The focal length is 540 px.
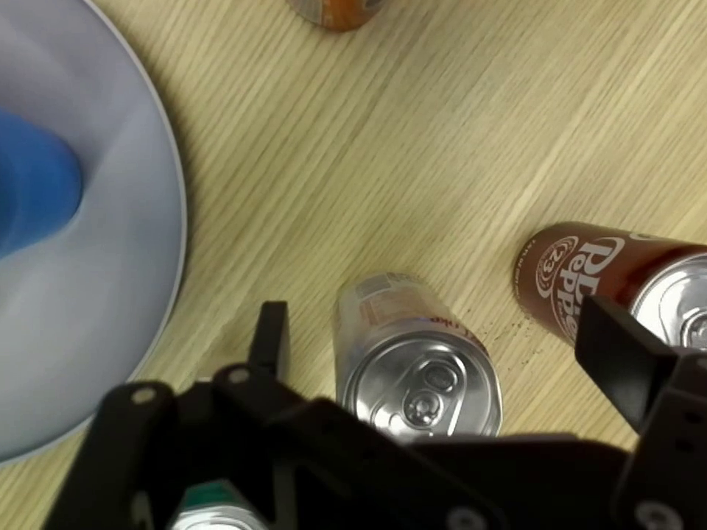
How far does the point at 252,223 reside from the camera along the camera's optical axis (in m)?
0.274

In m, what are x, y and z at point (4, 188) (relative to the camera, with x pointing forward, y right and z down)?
(0.158, -0.105, -0.023)

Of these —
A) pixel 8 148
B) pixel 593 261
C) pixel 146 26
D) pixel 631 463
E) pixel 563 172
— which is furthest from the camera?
pixel 563 172

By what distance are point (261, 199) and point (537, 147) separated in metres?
0.143

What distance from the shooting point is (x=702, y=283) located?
18.4cm

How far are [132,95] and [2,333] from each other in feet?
0.455

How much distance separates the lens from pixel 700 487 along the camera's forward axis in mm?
79

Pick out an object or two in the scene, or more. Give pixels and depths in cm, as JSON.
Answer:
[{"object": "dark red Dr Pepper can", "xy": [557, 257], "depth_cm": 24.2}, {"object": "silver Coke can", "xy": [398, 313], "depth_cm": 19.5}]

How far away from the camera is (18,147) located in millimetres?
177

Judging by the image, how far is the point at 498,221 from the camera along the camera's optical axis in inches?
11.17

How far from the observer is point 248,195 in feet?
0.891

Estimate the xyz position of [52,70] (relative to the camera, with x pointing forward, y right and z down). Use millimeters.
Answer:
(251, -143, -93)

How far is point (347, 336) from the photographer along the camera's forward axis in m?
0.203

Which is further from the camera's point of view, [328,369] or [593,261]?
[328,369]

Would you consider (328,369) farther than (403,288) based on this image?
Yes

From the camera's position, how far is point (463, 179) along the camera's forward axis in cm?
27.8

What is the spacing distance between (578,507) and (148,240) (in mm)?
233

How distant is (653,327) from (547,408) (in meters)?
0.130
